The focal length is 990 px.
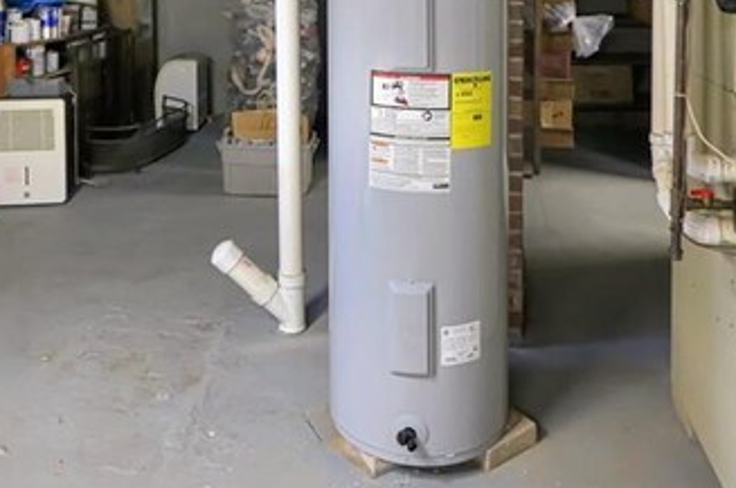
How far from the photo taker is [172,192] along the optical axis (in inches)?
237

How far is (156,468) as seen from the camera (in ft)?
8.88

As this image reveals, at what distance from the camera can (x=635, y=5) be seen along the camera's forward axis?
27.9 feet

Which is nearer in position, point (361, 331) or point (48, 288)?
point (361, 331)

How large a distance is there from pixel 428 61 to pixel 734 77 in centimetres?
73

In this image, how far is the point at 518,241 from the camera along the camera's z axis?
370 centimetres

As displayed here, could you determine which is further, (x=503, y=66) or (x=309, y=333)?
(x=309, y=333)

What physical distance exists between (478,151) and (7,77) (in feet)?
13.6

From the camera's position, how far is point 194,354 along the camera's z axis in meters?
3.52

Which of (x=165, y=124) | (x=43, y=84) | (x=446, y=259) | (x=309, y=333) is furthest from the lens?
(x=165, y=124)

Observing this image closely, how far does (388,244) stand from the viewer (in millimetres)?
2554

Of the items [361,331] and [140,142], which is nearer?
[361,331]

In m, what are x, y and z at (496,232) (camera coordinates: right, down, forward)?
(0.33, -0.03, 2.65)

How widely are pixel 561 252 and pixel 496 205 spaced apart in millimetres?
2440

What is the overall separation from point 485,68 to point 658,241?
3.00 m

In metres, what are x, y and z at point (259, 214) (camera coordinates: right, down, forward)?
(-0.62, -0.17, 5.57)

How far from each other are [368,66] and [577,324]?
1.83 meters

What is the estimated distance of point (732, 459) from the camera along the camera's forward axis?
8.27 ft

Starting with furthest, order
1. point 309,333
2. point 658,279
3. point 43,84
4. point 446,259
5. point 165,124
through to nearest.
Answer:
point 165,124
point 43,84
point 658,279
point 309,333
point 446,259

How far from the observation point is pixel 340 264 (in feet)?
8.87

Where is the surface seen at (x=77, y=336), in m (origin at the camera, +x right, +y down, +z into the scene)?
(-1.10, 0.35, 3.66)

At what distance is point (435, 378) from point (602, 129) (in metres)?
6.39

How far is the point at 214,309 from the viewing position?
399cm
